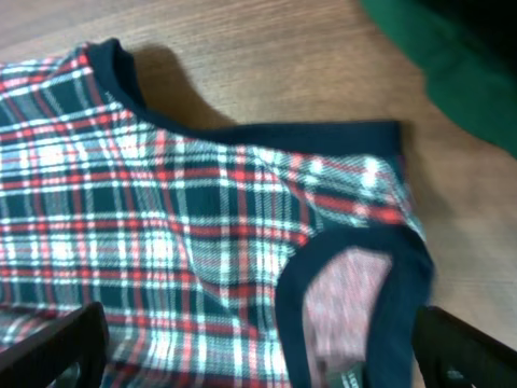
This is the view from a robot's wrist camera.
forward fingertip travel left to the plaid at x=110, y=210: 14.7 centimeters
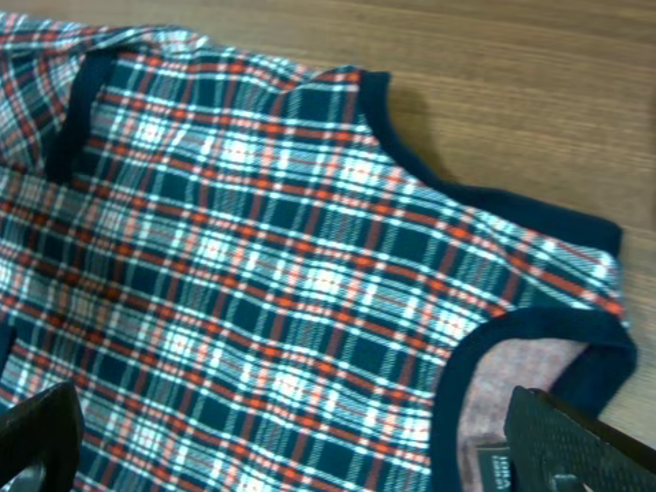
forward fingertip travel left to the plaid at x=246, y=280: 19.8 centimeters
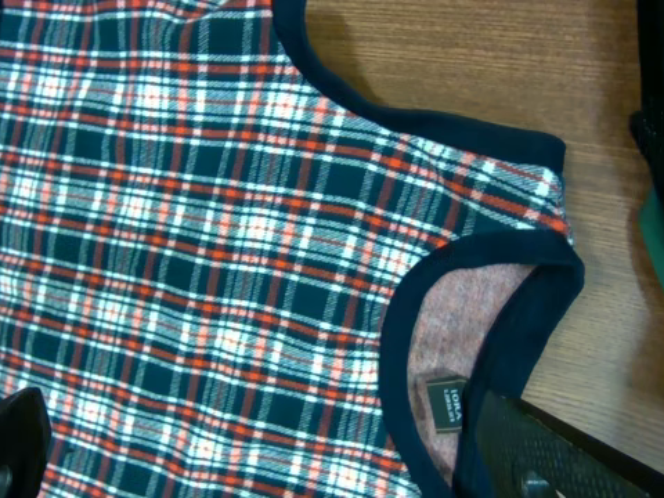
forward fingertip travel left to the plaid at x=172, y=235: 19.8 centimeters
